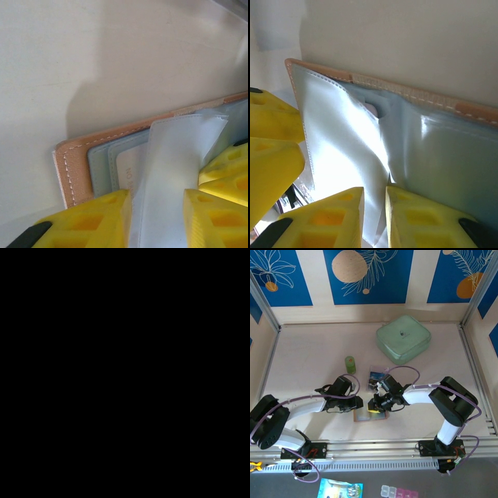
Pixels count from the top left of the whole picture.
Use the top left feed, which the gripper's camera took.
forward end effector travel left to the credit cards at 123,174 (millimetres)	8
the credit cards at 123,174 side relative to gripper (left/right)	left
